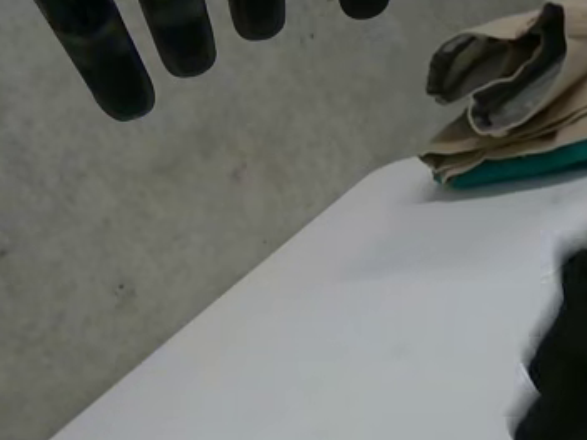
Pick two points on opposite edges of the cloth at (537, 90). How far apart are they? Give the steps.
Actual size ≈ 12.2 cm
Edge pixels: (527, 13), (546, 152)
Apparent size = √((546 − 527)² + (152 − 13)²) = 140 px
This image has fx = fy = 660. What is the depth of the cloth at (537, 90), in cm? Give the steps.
Depth = focal length × actual size / apparent size = 660 × 12.2 / 140 = 57.5 cm
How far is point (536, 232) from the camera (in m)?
0.533
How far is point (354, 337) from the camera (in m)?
0.511
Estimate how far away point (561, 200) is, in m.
0.564
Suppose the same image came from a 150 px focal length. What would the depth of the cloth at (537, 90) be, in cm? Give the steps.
Depth = focal length × actual size / apparent size = 150 × 12.2 / 140 = 13.1 cm
